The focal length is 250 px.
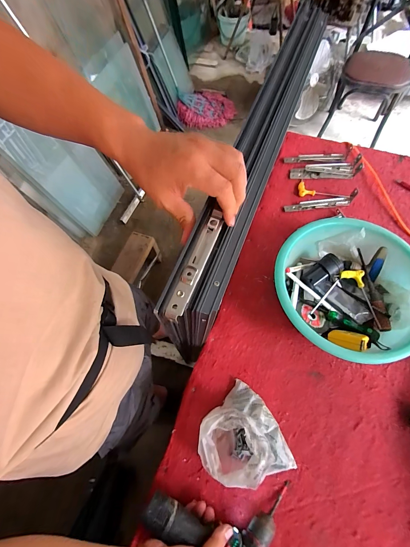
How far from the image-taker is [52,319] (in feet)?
0.907

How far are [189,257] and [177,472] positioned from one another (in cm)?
45.8

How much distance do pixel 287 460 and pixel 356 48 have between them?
244.9 cm

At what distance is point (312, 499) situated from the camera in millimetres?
480

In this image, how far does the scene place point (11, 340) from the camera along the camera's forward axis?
22.4 centimetres

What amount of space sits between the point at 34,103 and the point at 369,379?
0.762m

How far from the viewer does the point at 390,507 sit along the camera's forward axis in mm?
468

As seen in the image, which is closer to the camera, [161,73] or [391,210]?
[391,210]

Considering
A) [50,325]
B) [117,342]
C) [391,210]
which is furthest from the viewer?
[391,210]

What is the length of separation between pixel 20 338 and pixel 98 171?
6.366 feet

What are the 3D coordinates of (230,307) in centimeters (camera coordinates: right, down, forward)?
(6.2, 8.6, 63.6)

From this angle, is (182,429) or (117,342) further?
(182,429)

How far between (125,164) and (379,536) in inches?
29.34

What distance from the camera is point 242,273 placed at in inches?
26.63

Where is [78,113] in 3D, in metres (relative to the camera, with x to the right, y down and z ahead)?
(-0.149, -0.188, 0.300)

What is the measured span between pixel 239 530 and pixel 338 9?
288.3 centimetres

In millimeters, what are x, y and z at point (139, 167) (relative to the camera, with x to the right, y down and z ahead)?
(-79, -127, 306)

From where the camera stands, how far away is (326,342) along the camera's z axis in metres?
0.493

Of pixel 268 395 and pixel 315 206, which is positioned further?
pixel 315 206

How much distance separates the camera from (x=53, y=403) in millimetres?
271

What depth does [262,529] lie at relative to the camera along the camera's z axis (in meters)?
0.428

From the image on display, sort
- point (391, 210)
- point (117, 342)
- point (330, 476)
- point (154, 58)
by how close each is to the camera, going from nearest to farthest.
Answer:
point (117, 342)
point (330, 476)
point (391, 210)
point (154, 58)

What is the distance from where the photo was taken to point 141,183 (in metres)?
0.320
